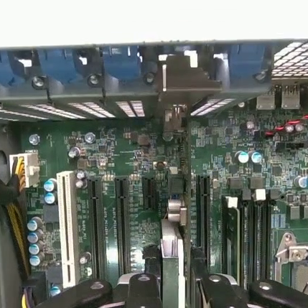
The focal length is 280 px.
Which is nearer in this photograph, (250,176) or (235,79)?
(235,79)

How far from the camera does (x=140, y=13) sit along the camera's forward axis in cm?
6.3

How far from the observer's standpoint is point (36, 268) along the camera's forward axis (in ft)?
0.708

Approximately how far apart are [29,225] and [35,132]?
0.227 ft

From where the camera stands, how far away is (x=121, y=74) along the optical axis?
0.096 m

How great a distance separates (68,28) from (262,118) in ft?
0.593

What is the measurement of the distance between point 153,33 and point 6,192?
13.3 cm

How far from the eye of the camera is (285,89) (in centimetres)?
19.5

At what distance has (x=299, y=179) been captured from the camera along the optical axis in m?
0.208

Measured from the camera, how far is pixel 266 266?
0.216 meters

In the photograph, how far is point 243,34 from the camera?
63mm

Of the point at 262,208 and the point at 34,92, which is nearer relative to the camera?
the point at 34,92

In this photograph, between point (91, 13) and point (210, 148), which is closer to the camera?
point (91, 13)

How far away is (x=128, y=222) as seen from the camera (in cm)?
21.5

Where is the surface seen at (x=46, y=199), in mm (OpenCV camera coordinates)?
(-79, 33, 207)

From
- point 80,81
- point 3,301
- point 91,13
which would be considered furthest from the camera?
point 3,301

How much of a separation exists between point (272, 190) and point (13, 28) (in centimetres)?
18.6

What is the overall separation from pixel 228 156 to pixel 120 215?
0.092 metres

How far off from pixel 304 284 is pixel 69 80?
9.07 inches

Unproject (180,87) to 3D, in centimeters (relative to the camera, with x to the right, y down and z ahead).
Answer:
(1.0, -2.4, 10.3)

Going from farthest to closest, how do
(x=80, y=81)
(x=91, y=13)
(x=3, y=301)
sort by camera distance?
(x=3, y=301) > (x=80, y=81) > (x=91, y=13)

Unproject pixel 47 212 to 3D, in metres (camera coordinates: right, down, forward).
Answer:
(-0.079, 0.044, 0.210)

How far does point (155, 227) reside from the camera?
8.51 inches
